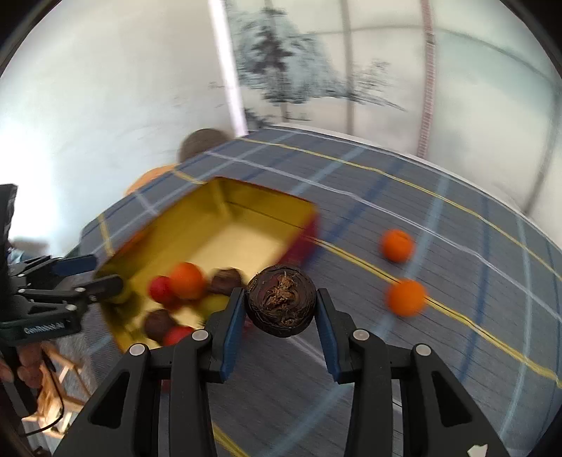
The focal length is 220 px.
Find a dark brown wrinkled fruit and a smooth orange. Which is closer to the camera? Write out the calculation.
Dark brown wrinkled fruit: at (281, 294), depth ≈ 10.0 cm
Smooth orange: at (404, 295), depth ≈ 16.0 cm
Comparison: 10.0 < 16.0
Answer: dark brown wrinkled fruit
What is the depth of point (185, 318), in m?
0.197
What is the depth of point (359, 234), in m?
0.254
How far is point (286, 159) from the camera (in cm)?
42.7
